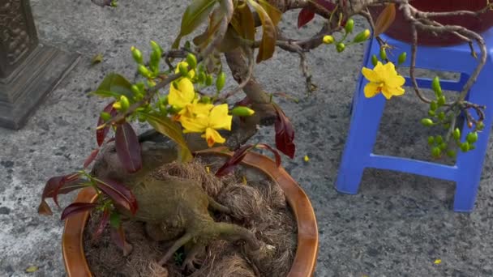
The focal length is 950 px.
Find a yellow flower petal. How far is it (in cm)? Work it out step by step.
Location: (182, 94)
Edges: (173, 107), (190, 81)
Apparent size = sqrt((190 - 173)^2 + (107 - 81)^2) = 31 px
Real size ≈ 2.9 cm
Distance = focal length * real size / apparent size = 950 * 2.9 / 31 = 88.9 cm
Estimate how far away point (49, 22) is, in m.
2.11
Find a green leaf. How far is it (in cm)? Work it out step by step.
Location: (170, 134)
Edges: (150, 113), (191, 157)
Apparent size = sqrt((191 - 150)^2 + (157 - 113)^2) = 60 px
Real size ≈ 6.0 cm
Distance = focal length * real size / apparent size = 950 * 6.0 / 60 = 95.0 cm
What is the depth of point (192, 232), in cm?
119.3
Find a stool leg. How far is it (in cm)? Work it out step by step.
Location: (359, 140)
Edges: (345, 193), (366, 82)
Apparent size = sqrt((366 - 345)^2 + (193 - 82)^2) = 113 px
Real size ≈ 19.2 cm
Distance = focal length * real size / apparent size = 950 * 19.2 / 113 = 161.4 cm
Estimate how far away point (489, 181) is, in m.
1.75
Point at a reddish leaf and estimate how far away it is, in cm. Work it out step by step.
Location: (284, 134)
Edges: (276, 104), (289, 157)
Apparent size = sqrt((289 - 276)^2 + (157 - 104)^2) = 55 px
Real size ≈ 6.5 cm
Distance = focal length * real size / apparent size = 950 * 6.5 / 55 = 112.3 cm
